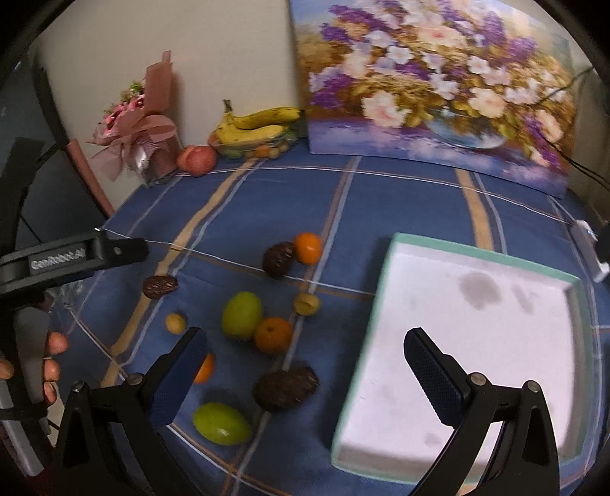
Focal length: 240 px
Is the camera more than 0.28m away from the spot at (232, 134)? Yes
